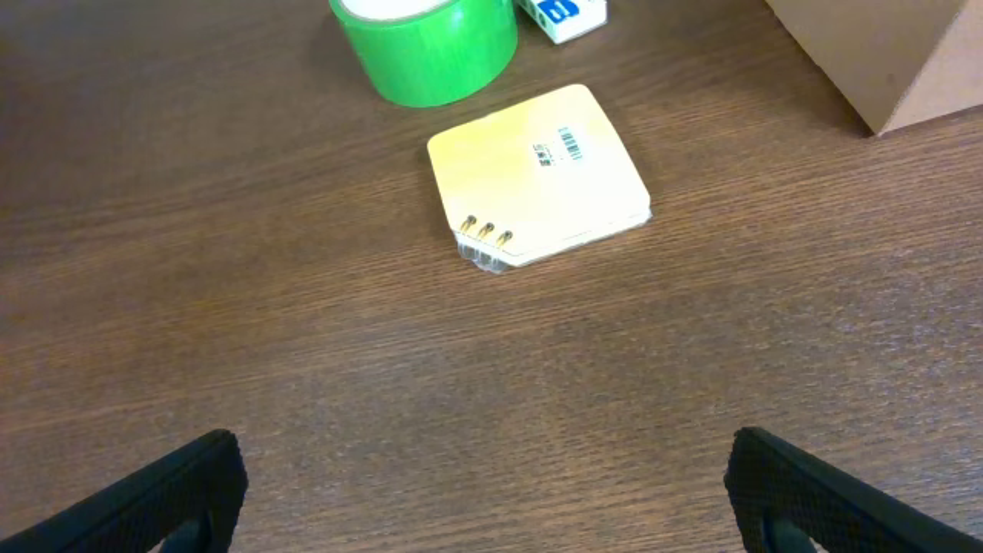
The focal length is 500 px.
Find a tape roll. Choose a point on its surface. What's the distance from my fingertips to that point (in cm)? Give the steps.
Where the fingertips would meet: at (487, 453), depth ≈ 9.5 cm
Tape roll: at (435, 45), depth ≈ 23.2 cm
Forward = object depth - fingertip depth = 23.2 - 9.5 = 13.7 cm
Right of the fingertips ≈ -2.6 cm
Down from the fingertips ≈ -14.2 cm
Total distance = √(forward² + right² + down²) = √(13.7² + (-2.6)² + (-14.2)²) = 19.9 cm
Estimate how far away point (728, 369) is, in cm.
17.4
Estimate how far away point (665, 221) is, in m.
0.204
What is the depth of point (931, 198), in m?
0.185
